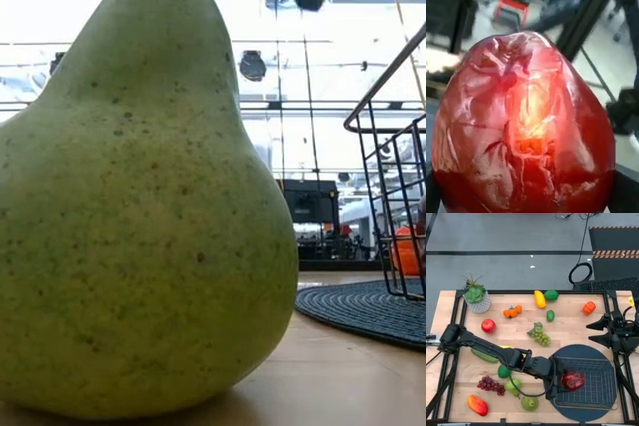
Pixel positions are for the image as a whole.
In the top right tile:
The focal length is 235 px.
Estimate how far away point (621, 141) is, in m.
2.002
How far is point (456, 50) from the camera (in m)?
1.495
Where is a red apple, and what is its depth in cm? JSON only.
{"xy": [523, 141], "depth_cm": 7.4}
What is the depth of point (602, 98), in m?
2.458
